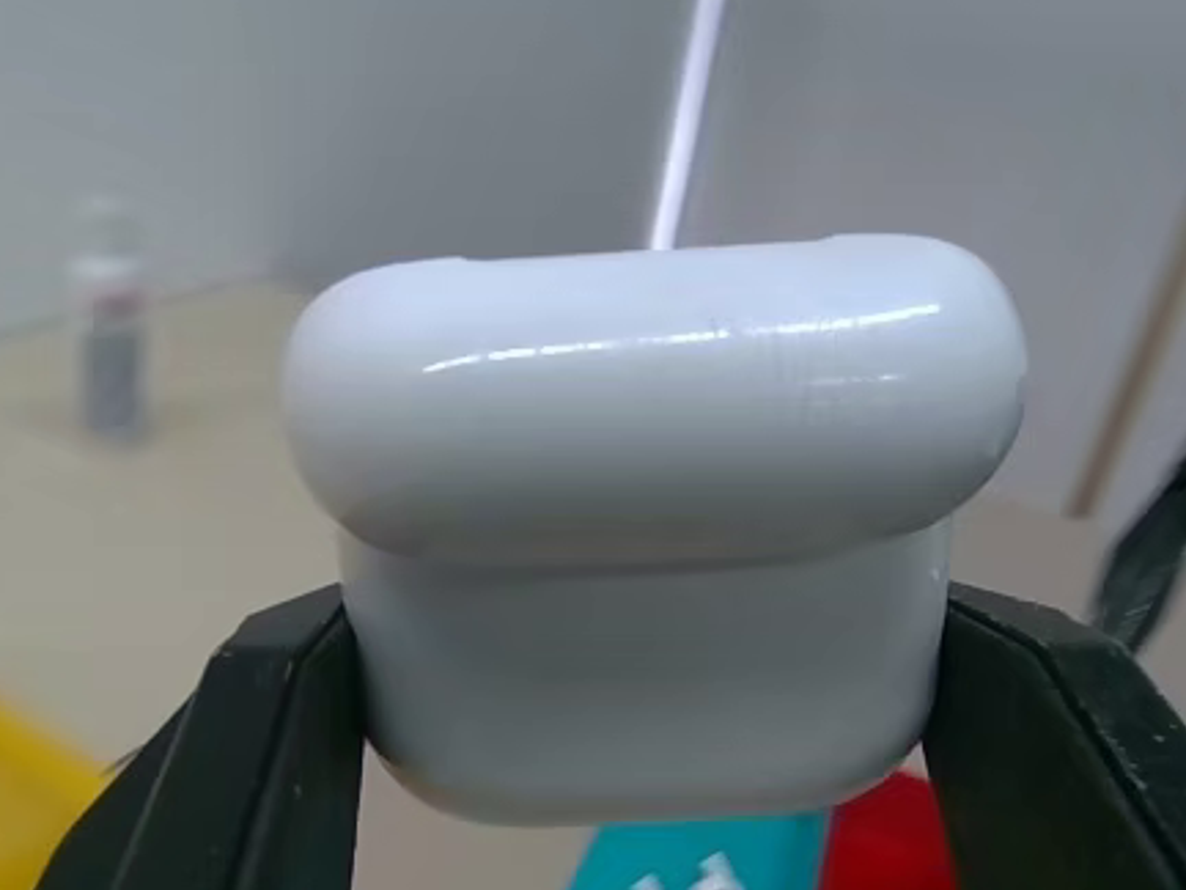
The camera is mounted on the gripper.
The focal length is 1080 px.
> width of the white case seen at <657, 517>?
Approximately 4.6 cm.
